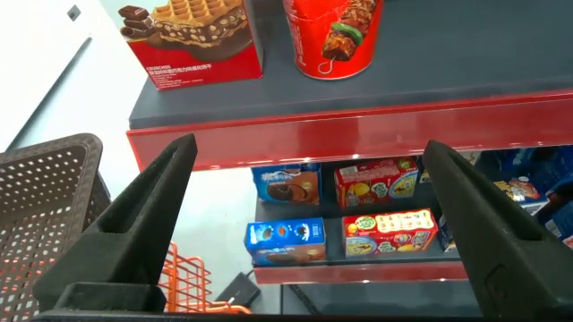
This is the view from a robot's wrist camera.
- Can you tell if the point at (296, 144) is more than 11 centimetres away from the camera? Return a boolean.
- true
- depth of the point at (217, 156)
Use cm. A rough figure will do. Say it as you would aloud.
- twenty-five centimetres
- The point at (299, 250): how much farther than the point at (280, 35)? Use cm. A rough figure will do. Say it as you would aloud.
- twenty-two centimetres
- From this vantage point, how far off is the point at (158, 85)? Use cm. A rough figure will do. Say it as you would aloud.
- twenty-six centimetres
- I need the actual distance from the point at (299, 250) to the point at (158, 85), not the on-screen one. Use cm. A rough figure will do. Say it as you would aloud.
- thirty-six centimetres
